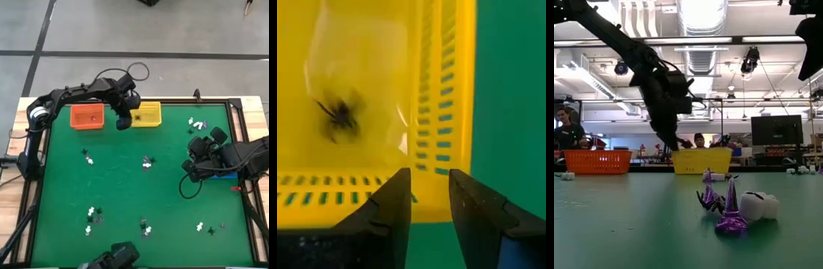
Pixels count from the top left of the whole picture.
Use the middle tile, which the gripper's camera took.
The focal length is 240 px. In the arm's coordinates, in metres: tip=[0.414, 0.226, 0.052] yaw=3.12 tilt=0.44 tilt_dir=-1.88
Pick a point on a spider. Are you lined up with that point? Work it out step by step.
Spider: at (340, 118)
Spot straight below the gripper: (415, 171)
Offset right in the image ≈ -0.048 m
Offset up in the image ≈ 0.033 m
Image right, in the arm's axes = (cos(yaw), sin(yaw)) = (cos(3.12), sin(3.12)) = (-1.000, 0.022)
Image up, in the arm's axes = (-sin(yaw), cos(yaw)) = (-0.022, -1.000)
Move = offset right * image right + offset up * image up = -0.048 * (-1.000, 0.022) + 0.033 * (-0.022, -1.000) = (0.047, -0.034) m
New position = tip + move = (0.414, 0.226) + (0.047, -0.034) = (0.461, 0.192) m
Distance to move = sqrt(0.047^2 + (-0.034)^2) = 0.058 m
Lined up (within 0.02 m)? 0.058 >= 0.02, so no
